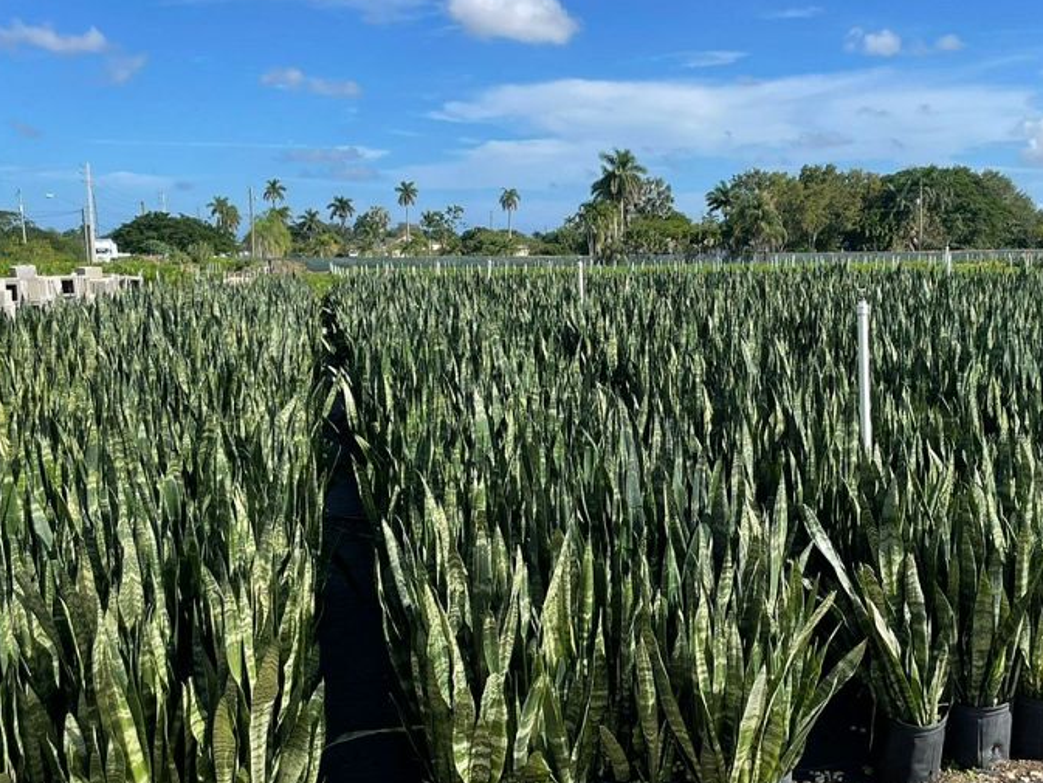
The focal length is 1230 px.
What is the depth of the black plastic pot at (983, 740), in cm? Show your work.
Edge pixels: (979, 707), (979, 770)
Real size ≈ 17.8 cm
Size in pixels = 770 - 707 = 63 px
Depth = focal length * real size / size in pixels = 1230 * 17.8 / 63 = 347.5 cm
